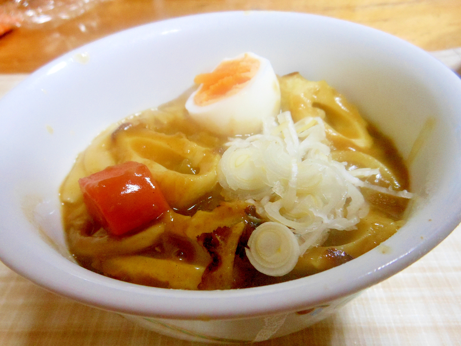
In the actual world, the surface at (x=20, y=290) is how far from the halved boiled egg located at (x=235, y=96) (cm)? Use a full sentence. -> The direct distance between the surface at (x=20, y=290) and the halved boiled egg located at (x=235, y=96) works out to 10.5 cm.
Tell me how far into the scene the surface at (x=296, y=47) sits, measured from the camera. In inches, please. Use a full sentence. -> The surface at (x=296, y=47) appears at a camera distance of 7.0 in.
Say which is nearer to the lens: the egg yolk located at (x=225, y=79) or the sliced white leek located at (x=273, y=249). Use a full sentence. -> Comparing the egg yolk located at (x=225, y=79) and the sliced white leek located at (x=273, y=249), the smaller distance from the camera belongs to the sliced white leek.
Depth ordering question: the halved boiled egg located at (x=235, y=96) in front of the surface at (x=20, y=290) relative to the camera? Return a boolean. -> false
